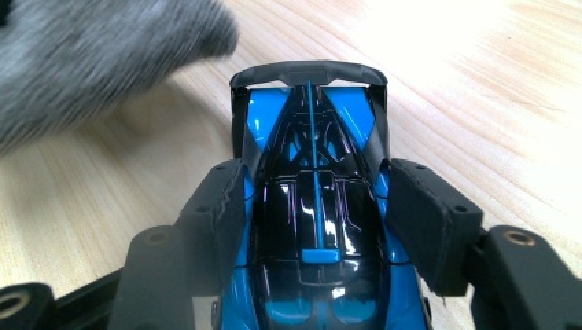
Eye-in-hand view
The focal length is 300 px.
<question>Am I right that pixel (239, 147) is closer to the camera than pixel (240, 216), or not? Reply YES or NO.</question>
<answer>NO</answer>
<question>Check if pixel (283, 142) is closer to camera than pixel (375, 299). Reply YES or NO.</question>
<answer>NO</answer>
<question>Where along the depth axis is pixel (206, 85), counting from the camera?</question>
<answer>178 millimetres</answer>
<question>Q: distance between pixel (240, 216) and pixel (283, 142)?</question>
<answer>31 millimetres</answer>
